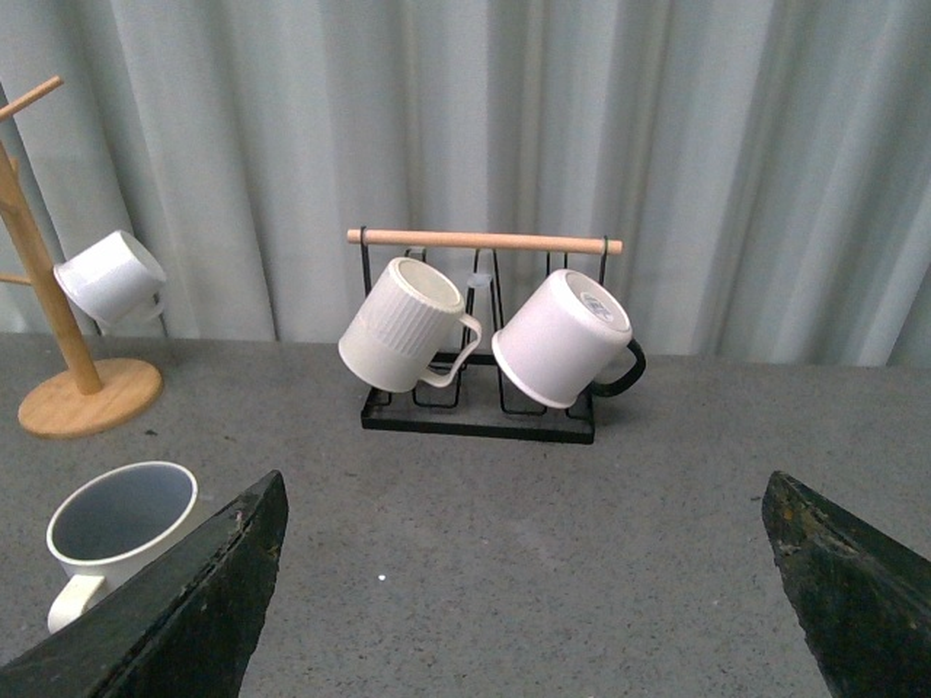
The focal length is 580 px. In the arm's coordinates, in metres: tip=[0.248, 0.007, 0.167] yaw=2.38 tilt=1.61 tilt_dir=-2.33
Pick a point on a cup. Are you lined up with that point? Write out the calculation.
Cup: pixel (412, 309)
Where the gripper would land if lowered straight down: below the image
Gap right in the image ≈ -0.059 m
Gap up in the image ≈ 0.363 m
Image right, in the arm's axes = (cos(yaw), sin(yaw)) = (cos(2.38), sin(2.38)) = (-0.724, 0.690)
Image up, in the arm's axes = (-sin(yaw), cos(yaw)) = (-0.690, -0.724)
Move = gap right · image right + gap up · image up = -0.059 · (-0.724, 0.690) + 0.363 · (-0.690, -0.724) = (-0.208, -0.304) m
New position = tip + move = (0.248, 0.007) + (-0.208, -0.304) = (0.040, -0.297) m
Length of the move = √((-0.208)² + (-0.304)²) = 0.368 m
Lined up (within 0.02 m)? 0.368 ≥ 0.02, so no
